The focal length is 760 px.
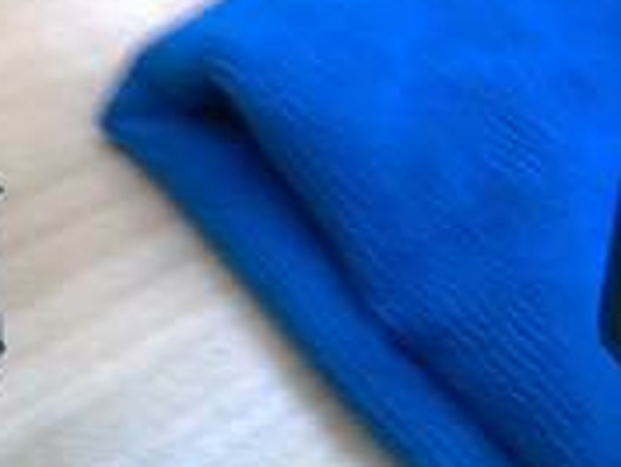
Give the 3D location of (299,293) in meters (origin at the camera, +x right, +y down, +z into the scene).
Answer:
(-0.002, 0.010, 0.139)

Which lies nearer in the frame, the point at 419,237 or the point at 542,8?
the point at 419,237

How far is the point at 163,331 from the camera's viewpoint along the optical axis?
0.458 ft

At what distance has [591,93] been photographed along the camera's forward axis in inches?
6.92

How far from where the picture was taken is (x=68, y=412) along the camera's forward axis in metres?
0.127

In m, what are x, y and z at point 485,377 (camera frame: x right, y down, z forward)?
(0.028, 0.023, 0.129)

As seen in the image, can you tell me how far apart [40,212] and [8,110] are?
29mm

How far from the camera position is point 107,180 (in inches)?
6.11

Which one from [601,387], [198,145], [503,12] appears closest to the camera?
[601,387]

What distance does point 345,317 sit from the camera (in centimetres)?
13.7

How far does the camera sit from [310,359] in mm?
142

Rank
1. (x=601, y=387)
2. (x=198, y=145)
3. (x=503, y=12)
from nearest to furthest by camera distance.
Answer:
1. (x=601, y=387)
2. (x=198, y=145)
3. (x=503, y=12)

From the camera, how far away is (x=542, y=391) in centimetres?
12.7

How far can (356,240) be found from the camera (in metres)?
0.133

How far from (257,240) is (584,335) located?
5.7 centimetres

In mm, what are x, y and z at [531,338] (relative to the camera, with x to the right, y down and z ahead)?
(35, 17, 130)

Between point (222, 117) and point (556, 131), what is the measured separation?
2.52 inches

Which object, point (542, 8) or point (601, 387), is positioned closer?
point (601, 387)

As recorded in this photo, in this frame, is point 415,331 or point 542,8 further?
point 542,8

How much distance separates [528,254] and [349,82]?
4.3 cm

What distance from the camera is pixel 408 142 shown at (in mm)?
138

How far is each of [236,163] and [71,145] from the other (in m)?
0.039

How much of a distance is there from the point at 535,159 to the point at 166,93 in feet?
0.232
